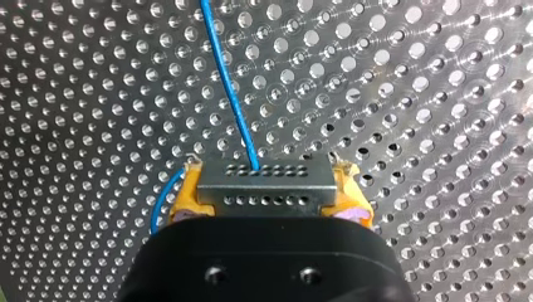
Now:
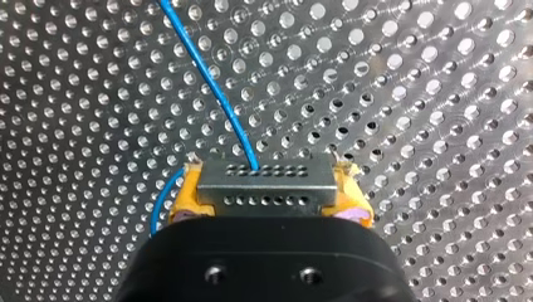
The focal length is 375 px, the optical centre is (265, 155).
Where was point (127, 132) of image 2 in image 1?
[131, 120]
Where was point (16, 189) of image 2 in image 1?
[12, 178]
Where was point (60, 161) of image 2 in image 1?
[60, 150]
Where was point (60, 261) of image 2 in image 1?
[54, 253]
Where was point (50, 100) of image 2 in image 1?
[53, 84]
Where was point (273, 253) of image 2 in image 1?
on the gripper
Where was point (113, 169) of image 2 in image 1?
[115, 159]
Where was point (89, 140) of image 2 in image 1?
[91, 128]
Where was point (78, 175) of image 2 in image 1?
[77, 165]
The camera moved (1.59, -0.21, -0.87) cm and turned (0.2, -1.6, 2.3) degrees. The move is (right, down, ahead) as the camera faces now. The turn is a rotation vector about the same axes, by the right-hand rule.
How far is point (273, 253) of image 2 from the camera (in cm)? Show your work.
In image 1: it moves with the camera, so can't triangulate
Depth by eye ≈ 7.7 cm
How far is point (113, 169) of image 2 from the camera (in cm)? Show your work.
In image 1: (115, 159)
Lens distortion: small
With the camera's turn undone = (115, 159) rotated by (-0.2, 1.6, -2.3) degrees = (127, 166)
Disparity in x = 127 - 113 = 14 px
Pixels from centre = 127 - 265 = -138 px
Depth = (focal length · move right - pixels from centre · move ahead) / disparity = (375 · 1.59 - (-138) · (-0.87)) / 14 = (596.25 - 120.06) / 14 = 476.19 / 14 = 34.0 cm
